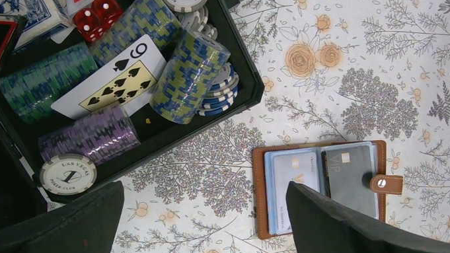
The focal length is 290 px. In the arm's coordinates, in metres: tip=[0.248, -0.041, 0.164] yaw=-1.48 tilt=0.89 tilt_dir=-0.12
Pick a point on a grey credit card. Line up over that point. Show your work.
Grey credit card: at (350, 163)
Where the gripper would land: (171, 170)
Offset right in the image ≈ 0.202 m
Offset up in the image ≈ 0.008 m
Image right, in the arm's axes = (cos(yaw), sin(yaw)) = (cos(-1.48), sin(-1.48)) = (0.091, -0.996)
Image up, in the arm's axes = (-sin(yaw), cos(yaw)) = (0.996, 0.091)
Move = offset right × image right + offset up × image up = 0.202 × (0.091, -0.996) + 0.008 × (0.996, 0.091) = (0.026, -0.200) m
Target = tip + move = (0.248, -0.041) + (0.026, -0.200) = (0.274, -0.241) m
Length of the move = √(0.026² + (-0.200)²) = 0.202 m
Lined up before the move (within 0.02 m)? 0.202 ≥ 0.02, so no
